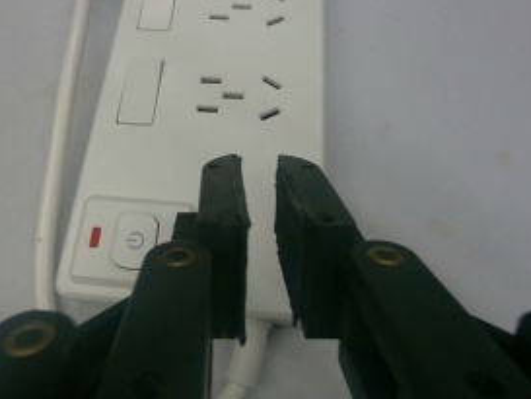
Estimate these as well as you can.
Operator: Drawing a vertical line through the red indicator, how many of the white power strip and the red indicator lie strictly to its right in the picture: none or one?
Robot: one
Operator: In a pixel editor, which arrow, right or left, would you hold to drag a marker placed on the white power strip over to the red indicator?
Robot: left
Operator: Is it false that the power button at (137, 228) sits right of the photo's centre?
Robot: yes
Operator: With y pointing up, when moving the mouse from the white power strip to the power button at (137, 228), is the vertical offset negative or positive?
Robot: negative
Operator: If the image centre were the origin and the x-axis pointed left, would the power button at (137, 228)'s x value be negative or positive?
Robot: positive
